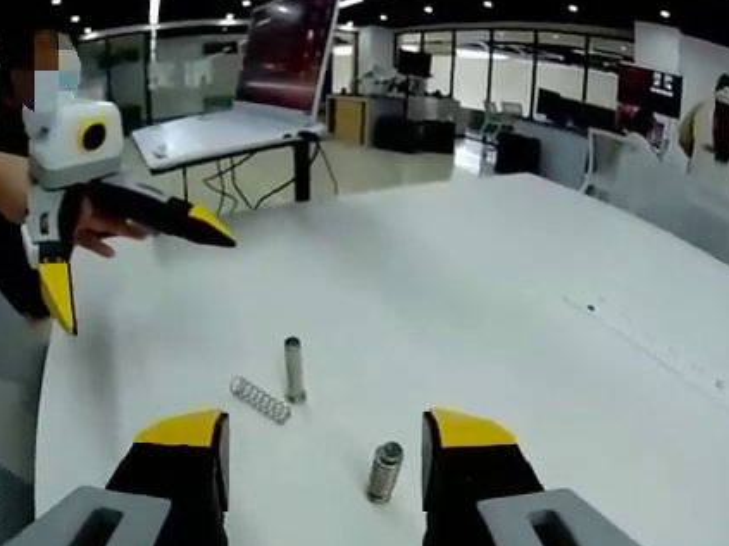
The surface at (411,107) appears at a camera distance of 199.1 in.
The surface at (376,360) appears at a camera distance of 12.4 in.
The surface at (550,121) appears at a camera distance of 175.7 in.
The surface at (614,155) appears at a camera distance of 77.8 in.
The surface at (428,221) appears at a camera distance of 24.6 in.
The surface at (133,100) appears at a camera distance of 170.1 in.
